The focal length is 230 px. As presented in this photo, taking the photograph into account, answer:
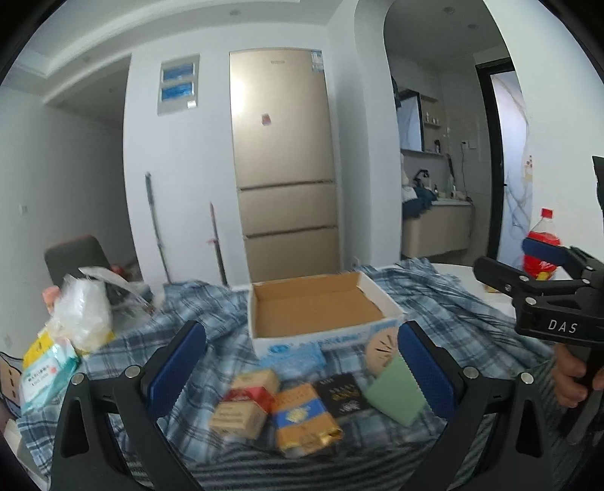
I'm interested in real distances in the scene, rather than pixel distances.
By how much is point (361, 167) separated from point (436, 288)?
1.194 metres

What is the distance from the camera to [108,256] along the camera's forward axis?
94.38 inches

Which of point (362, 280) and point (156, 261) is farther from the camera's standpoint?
point (156, 261)

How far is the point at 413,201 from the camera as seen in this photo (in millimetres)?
1392

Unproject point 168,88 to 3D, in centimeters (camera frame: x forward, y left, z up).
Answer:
(119.8, 100.7, 126.2)

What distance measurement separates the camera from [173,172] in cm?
142.3

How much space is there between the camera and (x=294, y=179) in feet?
3.772

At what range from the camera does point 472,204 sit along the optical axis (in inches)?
59.56

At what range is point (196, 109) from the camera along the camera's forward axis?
1.318m

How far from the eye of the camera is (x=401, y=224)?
144.9 centimetres

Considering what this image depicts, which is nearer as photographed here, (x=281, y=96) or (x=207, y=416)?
(x=207, y=416)

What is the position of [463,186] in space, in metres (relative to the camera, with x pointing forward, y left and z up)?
(1.757, -1.537, 0.654)

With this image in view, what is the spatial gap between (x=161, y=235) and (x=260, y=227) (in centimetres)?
91.4

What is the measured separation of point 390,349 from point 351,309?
15.6cm

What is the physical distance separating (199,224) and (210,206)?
1.220 feet

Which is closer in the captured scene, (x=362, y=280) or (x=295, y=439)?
(x=295, y=439)

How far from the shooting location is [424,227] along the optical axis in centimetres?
146.6
